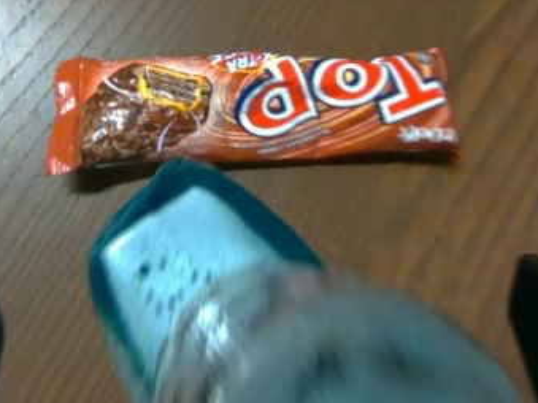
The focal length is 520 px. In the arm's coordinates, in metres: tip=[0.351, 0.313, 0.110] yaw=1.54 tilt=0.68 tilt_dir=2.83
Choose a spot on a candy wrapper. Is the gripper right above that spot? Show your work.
Candy wrapper: pixel (242, 107)
Spot straight below the gripper: (176, 276)
Offset right in the picture ≈ 0.022 m
Offset up in the picture ≈ 0.067 m
Picture right, in the arm's axes = (cos(yaw), sin(yaw)) = (cos(1.54), sin(1.54)) = (0.031, 1.000)
Picture up, in the arm's axes = (-sin(yaw), cos(yaw)) = (-1.000, 0.031)
Move = offset right · picture right + offset up · picture up = 0.022 · (0.031, 1.000) + 0.067 · (-1.000, 0.031) = (-0.066, 0.024) m
Goal = tip + move = (0.351, 0.313) + (-0.066, 0.024) = (0.285, 0.337) m
Distance to move = √((-0.066)² + 0.024²) = 0.070 m
Lined up (within 0.02 m)? 0.070 ≥ 0.02, so no
